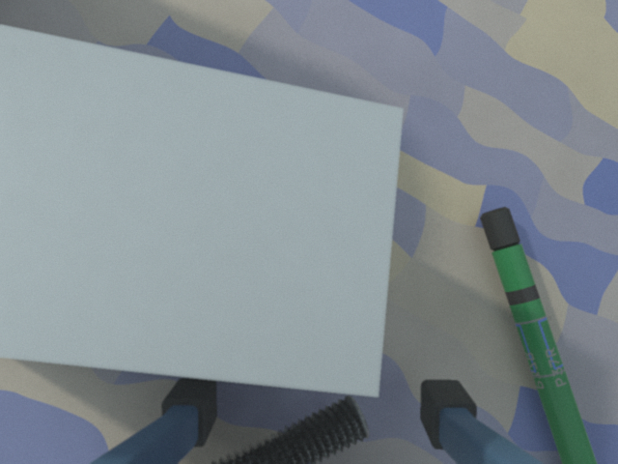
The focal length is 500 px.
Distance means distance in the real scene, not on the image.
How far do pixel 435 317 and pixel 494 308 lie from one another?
0.021 m

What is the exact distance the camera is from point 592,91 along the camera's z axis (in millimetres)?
182

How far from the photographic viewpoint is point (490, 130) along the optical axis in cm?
17.0

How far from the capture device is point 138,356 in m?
0.071

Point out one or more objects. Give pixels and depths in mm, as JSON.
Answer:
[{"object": "block", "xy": [191, 218], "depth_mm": 76}, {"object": "pen", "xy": [537, 338], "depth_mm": 150}]

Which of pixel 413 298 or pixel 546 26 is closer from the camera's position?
pixel 413 298

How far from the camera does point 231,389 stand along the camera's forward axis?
5.46 inches

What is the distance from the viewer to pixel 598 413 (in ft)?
0.522

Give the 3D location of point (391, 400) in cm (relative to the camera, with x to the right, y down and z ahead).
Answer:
(2.4, 4.9, 14.7)

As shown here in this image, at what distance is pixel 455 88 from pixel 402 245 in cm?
5.8

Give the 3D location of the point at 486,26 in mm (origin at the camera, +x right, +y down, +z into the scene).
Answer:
(63, -73, 178)

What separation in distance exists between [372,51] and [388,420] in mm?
116

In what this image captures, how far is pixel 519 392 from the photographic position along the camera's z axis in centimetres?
15.5

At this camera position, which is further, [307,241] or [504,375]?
[504,375]

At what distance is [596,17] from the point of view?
0.188m

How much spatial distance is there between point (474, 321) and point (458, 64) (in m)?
0.087

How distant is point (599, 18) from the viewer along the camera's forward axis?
188 millimetres

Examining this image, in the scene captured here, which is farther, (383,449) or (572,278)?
(572,278)
